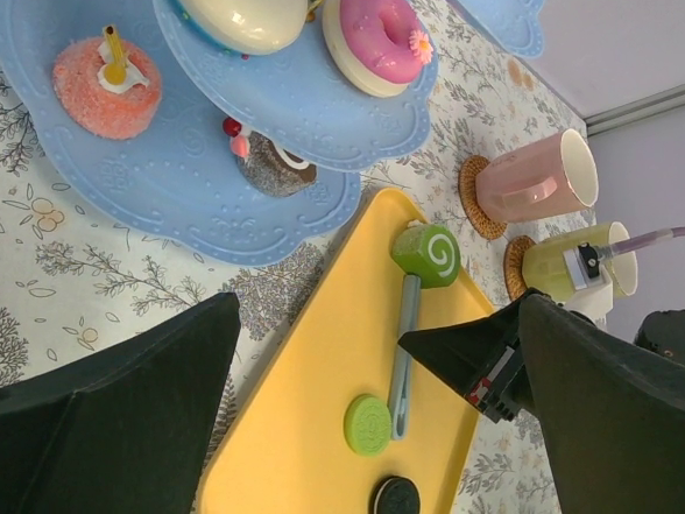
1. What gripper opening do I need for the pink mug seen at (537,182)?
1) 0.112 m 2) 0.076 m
2
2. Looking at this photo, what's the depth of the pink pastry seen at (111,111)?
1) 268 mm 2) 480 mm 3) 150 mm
1
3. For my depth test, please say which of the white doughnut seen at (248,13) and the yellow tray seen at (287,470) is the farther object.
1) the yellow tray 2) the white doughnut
1
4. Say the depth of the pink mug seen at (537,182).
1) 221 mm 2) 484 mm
2
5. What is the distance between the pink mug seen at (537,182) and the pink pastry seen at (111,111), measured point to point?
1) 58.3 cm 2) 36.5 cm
2
